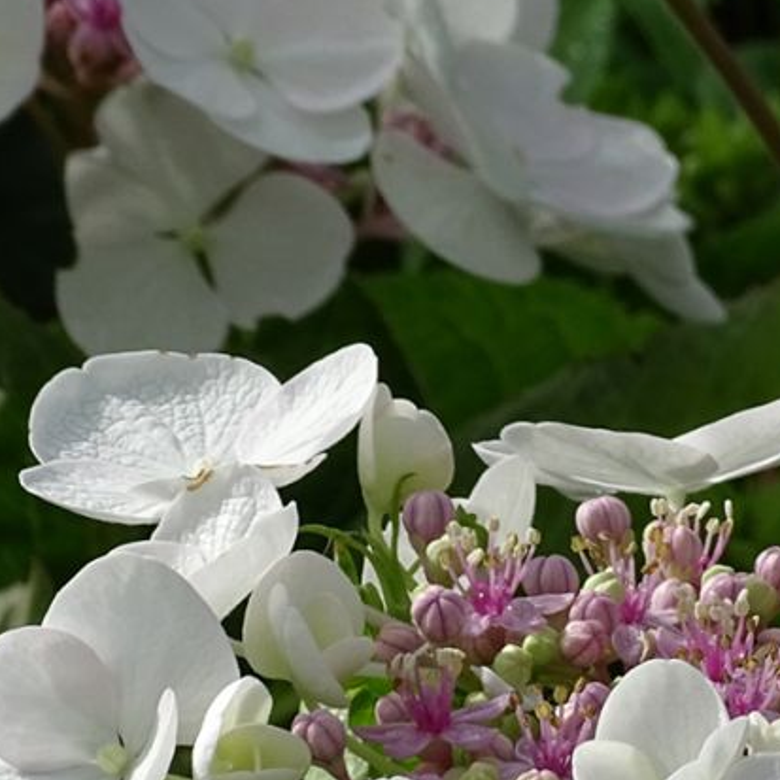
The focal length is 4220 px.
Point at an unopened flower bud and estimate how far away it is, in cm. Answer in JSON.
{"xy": [401, 452], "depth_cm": 47.2}
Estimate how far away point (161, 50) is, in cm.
63.0
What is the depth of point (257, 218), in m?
0.658
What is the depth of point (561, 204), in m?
0.655
